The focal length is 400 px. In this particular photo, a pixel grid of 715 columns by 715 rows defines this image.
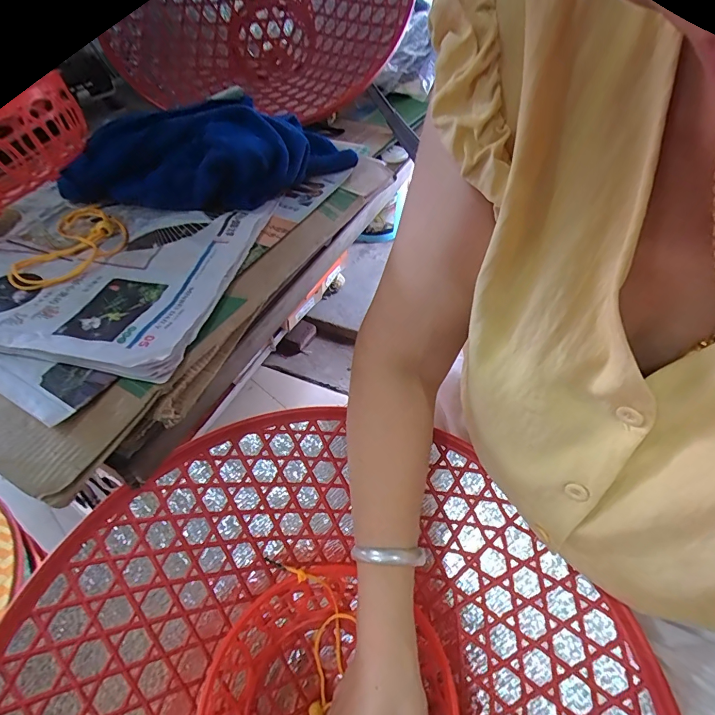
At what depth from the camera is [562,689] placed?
0.936 feet

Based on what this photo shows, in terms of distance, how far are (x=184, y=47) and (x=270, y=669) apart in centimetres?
81.7

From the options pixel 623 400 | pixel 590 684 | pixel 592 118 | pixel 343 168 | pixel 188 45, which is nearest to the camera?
pixel 592 118

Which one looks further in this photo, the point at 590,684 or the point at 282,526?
the point at 282,526

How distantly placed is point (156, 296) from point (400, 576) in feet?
0.915

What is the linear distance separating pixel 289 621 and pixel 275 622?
1.3 centimetres

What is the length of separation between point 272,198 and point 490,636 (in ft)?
1.426

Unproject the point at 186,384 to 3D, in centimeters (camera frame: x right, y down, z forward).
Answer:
(-11.8, 1.9, 27.8)

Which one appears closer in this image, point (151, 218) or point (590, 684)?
point (590, 684)

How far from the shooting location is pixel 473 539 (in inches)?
13.92

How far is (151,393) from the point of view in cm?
26.0

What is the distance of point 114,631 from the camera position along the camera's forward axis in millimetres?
286

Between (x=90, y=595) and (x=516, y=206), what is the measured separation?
0.371m

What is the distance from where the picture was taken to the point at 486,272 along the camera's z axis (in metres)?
0.219

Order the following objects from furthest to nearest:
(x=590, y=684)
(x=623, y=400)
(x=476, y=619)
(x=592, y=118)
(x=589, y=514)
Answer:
(x=476, y=619) → (x=590, y=684) → (x=589, y=514) → (x=623, y=400) → (x=592, y=118)

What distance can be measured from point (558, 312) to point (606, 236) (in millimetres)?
41

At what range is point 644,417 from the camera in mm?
203

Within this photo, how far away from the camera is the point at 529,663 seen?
0.303 meters

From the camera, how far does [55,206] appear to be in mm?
397

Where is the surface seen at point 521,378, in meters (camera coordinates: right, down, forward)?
(0.094, 0.012, 0.231)

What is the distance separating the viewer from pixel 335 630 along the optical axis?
0.369 meters

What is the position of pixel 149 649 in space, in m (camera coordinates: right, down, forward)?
(-0.152, 0.214, 0.294)

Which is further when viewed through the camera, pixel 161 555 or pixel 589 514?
pixel 161 555
